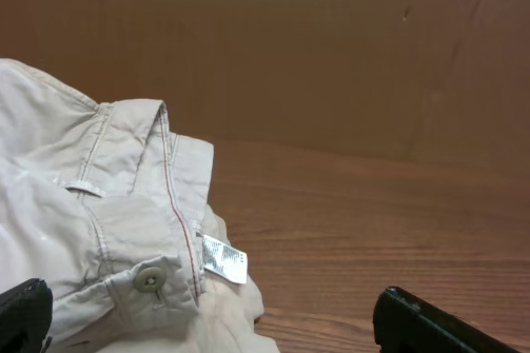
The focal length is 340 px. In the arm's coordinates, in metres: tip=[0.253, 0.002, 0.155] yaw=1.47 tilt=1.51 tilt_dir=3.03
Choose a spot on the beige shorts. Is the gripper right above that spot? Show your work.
Beige shorts: at (5, 188)
Spot straight below the gripper: below the picture
Gap right in the picture ≈ -0.119 m
Gap up in the picture ≈ 0.107 m
Picture right, in the arm's axes = (cos(yaw), sin(yaw)) = (cos(1.47), sin(1.47)) = (0.101, 0.995)
Picture up, in the arm's axes = (-sin(yaw), cos(yaw)) = (-0.995, 0.101)
Move = gap right × picture right + gap up × picture up = -0.119 × (0.101, 0.995) + 0.107 × (-0.995, 0.101) = (-0.118, -0.108) m
Goal = tip + move = (0.253, 0.002) + (-0.118, -0.108) = (0.135, -0.106) m
Distance to move = √((-0.118)² + (-0.108)²) = 0.160 m
Lined up (within 0.02 m)? 0.160 ≥ 0.02, so no
